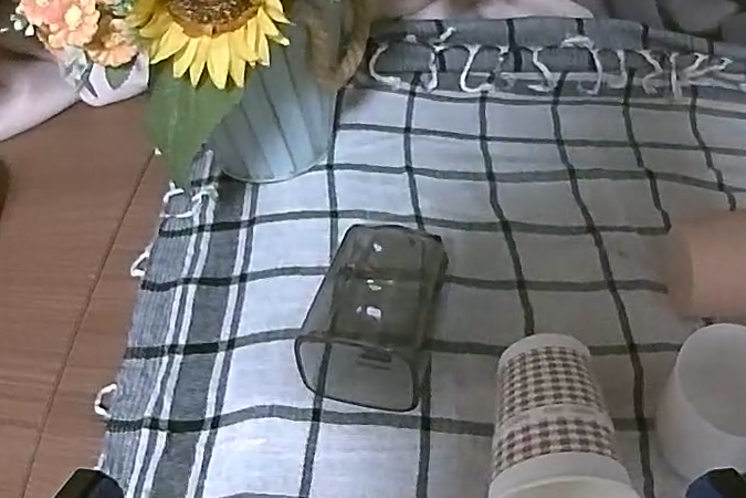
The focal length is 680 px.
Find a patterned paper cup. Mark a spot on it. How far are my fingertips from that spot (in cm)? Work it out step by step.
Where the fingertips would meet: at (402, 457), depth ≈ 13.1 cm
Patterned paper cup: at (559, 445), depth ≈ 28.9 cm
Ahead = object depth - fingertip depth = 28.9 - 13.1 = 15.8 cm
Right of the fingertips ≈ 6.9 cm
Down from the fingertips ≈ 3.8 cm
Total distance = √(ahead² + right² + down²) = √(15.8² + 6.9² + 3.8²) = 17.7 cm
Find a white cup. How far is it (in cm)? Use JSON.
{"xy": [728, 412], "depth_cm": 29.7}
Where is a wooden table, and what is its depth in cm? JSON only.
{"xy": [27, 296], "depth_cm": 45.6}
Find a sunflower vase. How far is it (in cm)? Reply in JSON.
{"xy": [259, 107], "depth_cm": 45.2}
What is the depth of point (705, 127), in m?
0.545
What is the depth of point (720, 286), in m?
0.378
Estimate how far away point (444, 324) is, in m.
0.418
